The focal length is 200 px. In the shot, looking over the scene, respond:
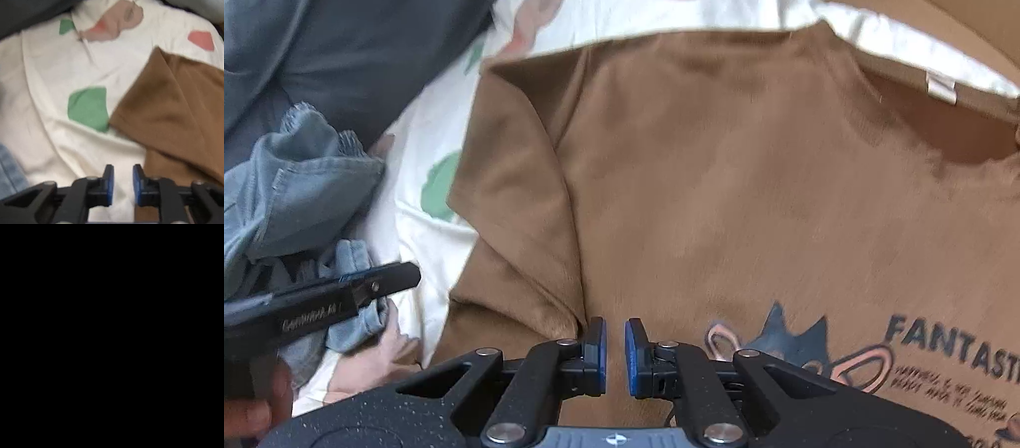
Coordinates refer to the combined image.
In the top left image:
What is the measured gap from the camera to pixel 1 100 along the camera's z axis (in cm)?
22.0

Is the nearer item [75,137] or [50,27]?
[75,137]

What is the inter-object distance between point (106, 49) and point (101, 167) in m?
0.198

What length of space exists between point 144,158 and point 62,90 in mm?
128

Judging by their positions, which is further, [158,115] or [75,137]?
[158,115]

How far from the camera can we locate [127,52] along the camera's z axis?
12.39 inches

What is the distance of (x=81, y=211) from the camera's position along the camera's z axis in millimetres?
67

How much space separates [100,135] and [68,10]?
1.024 ft

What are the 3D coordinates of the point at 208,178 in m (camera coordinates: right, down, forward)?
(0.114, 0.077, 0.200)

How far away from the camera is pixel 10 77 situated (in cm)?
24.8

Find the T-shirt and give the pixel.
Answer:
(203, 116)

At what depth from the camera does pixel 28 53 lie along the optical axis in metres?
0.280

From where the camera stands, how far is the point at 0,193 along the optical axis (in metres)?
0.143

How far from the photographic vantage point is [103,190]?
0.092m

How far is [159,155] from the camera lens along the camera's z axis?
0.210 meters

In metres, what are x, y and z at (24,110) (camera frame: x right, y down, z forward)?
(-0.104, -0.002, 0.214)

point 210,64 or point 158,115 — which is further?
point 210,64

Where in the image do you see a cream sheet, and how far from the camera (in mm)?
(60, 73), 258 mm

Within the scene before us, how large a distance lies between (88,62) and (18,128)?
0.139m
